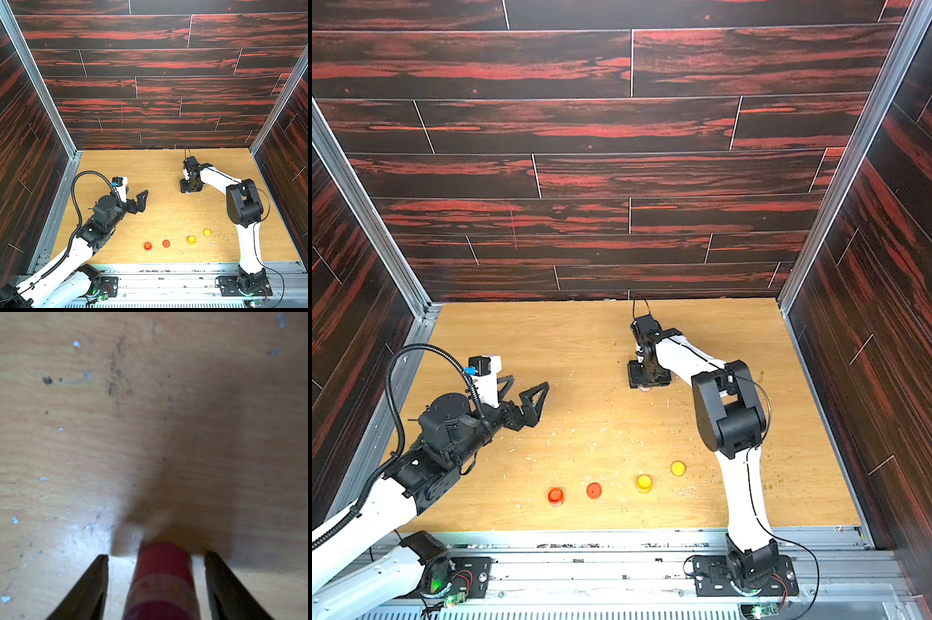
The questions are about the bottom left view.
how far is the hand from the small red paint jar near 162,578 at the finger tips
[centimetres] About 2.4 centimetres straight-line.
